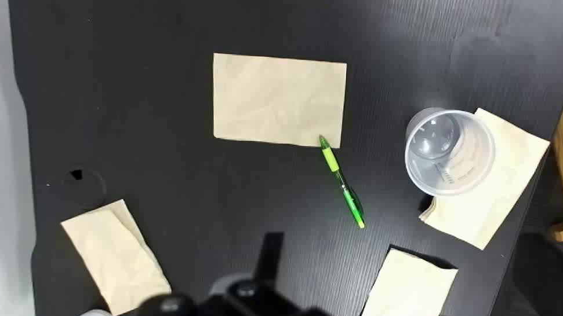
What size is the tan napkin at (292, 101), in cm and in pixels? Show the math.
Real size ≈ 16.7 cm
Edge pixels: (213, 95), (342, 105)
Size in pixels = sqrt((342 - 213)^2 + (105 - 95)^2) = 129 px
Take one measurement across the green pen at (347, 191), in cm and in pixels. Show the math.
Real size ≈ 13.9 cm
Edge pixels: (320, 135), (364, 225)
Size in pixels = sqrt((364 - 320)^2 + (225 - 135)^2) = 100 px
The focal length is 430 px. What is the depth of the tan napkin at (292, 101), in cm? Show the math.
Depth = focal length * real size / size in pixels = 430 * 16.7 / 129 = 55.7 cm
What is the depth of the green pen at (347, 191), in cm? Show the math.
Depth = focal length * real size / size in pixels = 430 * 13.9 / 100 = 59.8 cm
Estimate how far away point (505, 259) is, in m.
0.602
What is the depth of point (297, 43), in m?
0.520
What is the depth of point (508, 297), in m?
1.640
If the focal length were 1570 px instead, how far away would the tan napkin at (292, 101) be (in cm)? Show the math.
Depth = focal length * real size / size in pixels = 1570 * 16.7 / 129 = 203.2 cm
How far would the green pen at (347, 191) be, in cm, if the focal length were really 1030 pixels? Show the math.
Depth = focal length * real size / size in pixels = 1030 * 13.9 / 100 = 143.2 cm
